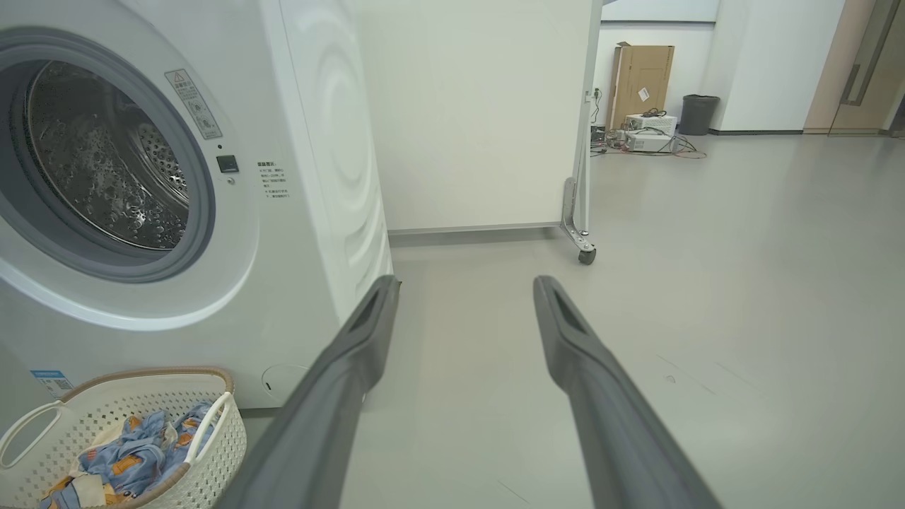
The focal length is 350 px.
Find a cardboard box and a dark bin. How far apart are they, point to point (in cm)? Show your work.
Cardboard box: pixel (642, 62), depth ≈ 268.5 cm
Dark bin: pixel (698, 104), depth ≈ 260.9 cm
Difference in the image plane ≈ 53.1 cm
Depth difference = 268.5 - 260.9 = 7.6 cm
Straight-line distance = sqrt(difference in the image plane^2 + depth difference^2) = sqrt(53.1^2 + 7.6^2) = 53.6 cm
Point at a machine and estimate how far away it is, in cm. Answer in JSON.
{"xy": [196, 248], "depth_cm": 46.8}
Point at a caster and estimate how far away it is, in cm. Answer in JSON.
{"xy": [585, 255], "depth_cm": 104.3}
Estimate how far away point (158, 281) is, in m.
0.499
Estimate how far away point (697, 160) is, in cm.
201.2
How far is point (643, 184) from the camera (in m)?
1.696
